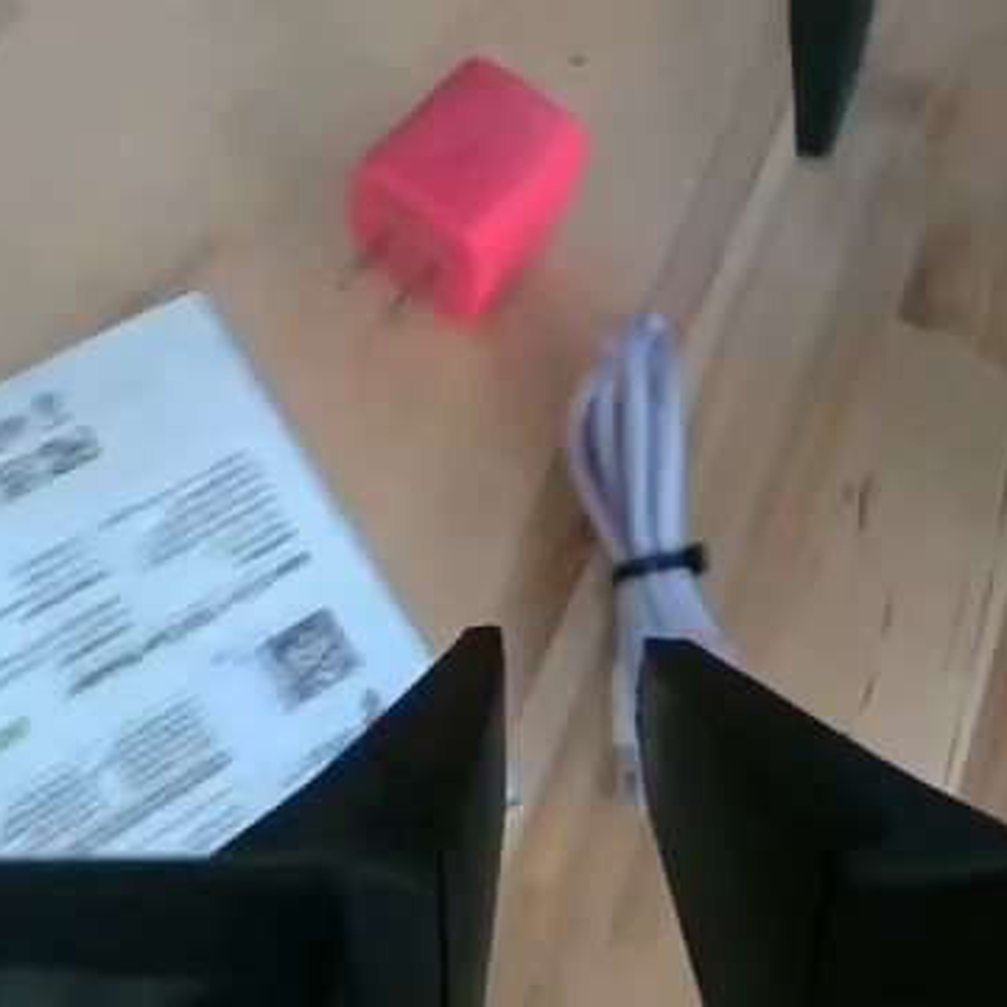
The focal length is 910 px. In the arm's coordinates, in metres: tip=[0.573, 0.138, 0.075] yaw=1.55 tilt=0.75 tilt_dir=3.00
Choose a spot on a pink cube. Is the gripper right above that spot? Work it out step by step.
Pink cube: at (465, 183)
Going straight down, the gripper lands at: (515, 744)
Offset right in the picture: about -0.014 m
Offset up in the picture: about 0.099 m
Picture right, in the arm's axes = (cos(yaw), sin(yaw)) = (cos(1.55), sin(1.55)) = (0.021, 1.000)
Picture up, in the arm's axes = (-sin(yaw), cos(yaw)) = (-1.000, 0.021)
Move = offset right * picture right + offset up * picture up = -0.014 * (0.021, 1.000) + 0.099 * (-1.000, 0.021) = (-0.099, -0.012) m
Goal = tip + move = (0.573, 0.138) + (-0.099, -0.012) = (0.474, 0.126) m
Length of the move = sqrt((-0.099)^2 + (-0.012)^2) = 0.100 m
Lined up (within 0.02 m)? 0.100 >= 0.02, so no
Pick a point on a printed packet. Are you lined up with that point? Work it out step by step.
Printed packet: at (102, 602)
Going straight down, the gripper lands at: (515, 744)
Offset right in the picture: about -0.073 m
Offset up in the picture: about 0.019 m
Picture right, in the arm's axes = (cos(yaw), sin(yaw)) = (cos(1.55), sin(1.55)) = (0.021, 1.000)
Picture up, in the arm's axes = (-sin(yaw), cos(yaw)) = (-1.000, 0.021)
Move = offset right * picture right + offset up * picture up = -0.073 * (0.021, 1.000) + 0.019 * (-1.000, 0.021) = (-0.021, -0.073) m
Goal = tip + move = (0.573, 0.138) + (-0.021, -0.073) = (0.552, 0.065) m
Length of the move = sqrt((-0.021)^2 + (-0.073)^2) = 0.076 m
Lined up (within 0.02 m)? 0.076 >= 0.02, so no
